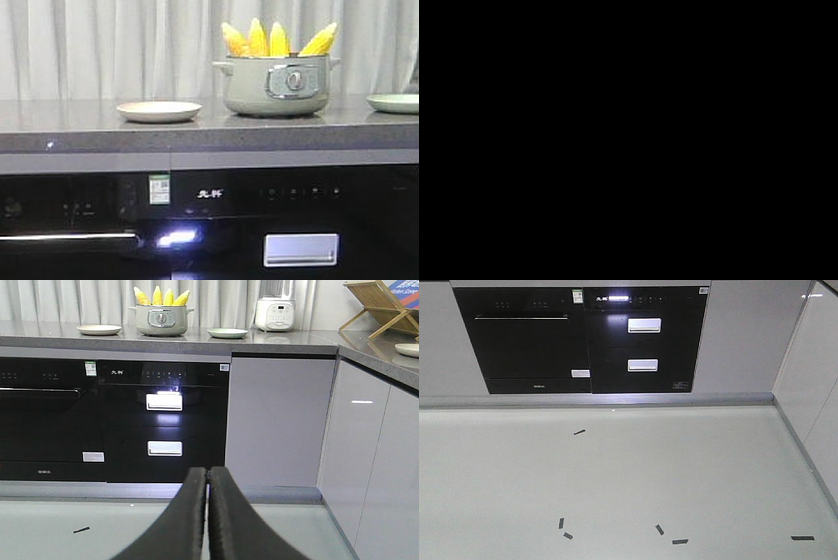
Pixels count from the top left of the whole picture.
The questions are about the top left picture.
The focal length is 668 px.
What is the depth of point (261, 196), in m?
1.442
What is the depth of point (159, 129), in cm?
139.8
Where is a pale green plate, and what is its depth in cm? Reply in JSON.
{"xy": [410, 103], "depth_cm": 153.1}
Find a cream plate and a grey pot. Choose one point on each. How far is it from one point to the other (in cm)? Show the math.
Cream plate: at (157, 111), depth: about 156.6 cm
Grey pot: at (275, 84), depth: about 145.1 cm
Gap in the image plane: about 25.3 cm
Depth gap = 156.6 - 145.1 = 11.5 cm
Total distance = sqrt(gap in the image plane^2 + depth gap^2) = sqrt(25.3^2 + 11.5^2) = 27.8 cm
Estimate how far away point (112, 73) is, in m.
1.975
